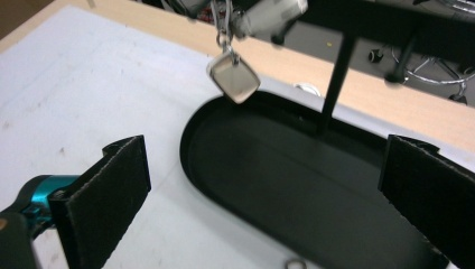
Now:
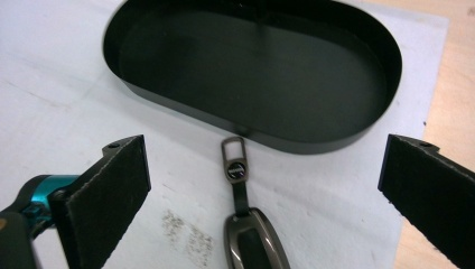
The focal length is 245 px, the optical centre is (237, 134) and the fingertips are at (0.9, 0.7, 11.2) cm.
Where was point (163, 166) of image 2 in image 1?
out of view
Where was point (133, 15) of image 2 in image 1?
[204, 112]
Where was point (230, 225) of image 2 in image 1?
out of view
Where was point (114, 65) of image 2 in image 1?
[184, 163]
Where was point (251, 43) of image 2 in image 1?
[310, 159]
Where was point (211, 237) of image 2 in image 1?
out of view
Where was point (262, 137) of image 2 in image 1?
out of view
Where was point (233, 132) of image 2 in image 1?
[295, 253]
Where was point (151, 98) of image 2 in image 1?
[217, 203]
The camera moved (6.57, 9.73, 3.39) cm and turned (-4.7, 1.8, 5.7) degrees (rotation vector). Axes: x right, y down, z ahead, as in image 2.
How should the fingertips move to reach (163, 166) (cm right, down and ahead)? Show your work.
Same point in image 1: out of view, so can't triangulate
Depth ≈ 22.5 cm
Right of the camera = (x - centre x) × depth / focal length = (163 - 237) × 22.5 / 245 = -6.8 cm
Down from the camera = (y - centre y) × depth / focal length = (166 - 134) × 22.5 / 245 = 2.9 cm
From the fingertips = (right, down, depth) - fingertips = (-6.8, 2.9, 22.5) - (0.9, 0.7, 11.2) = (-7.7, 2.2, 11.3) cm
Would closing now pinch that exact spot? no
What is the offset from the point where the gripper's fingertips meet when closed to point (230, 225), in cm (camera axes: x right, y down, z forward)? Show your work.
Same point in image 1: out of view, so can't triangulate
Depth ≈ 18.1 cm
Right of the camera = (x - centre x) × depth / focal length = (230 - 237) × 18.1 / 245 = -0.5 cm
Down from the camera = (y - centre y) × depth / focal length = (225 - 134) × 18.1 / 245 = 6.7 cm
From the fingertips = (right, down, depth) - fingertips = (-0.5, 6.7, 18.1) - (0.9, 0.7, 11.2) = (-1.4, 6.0, 6.9) cm
Would closing now pinch that exact spot? no
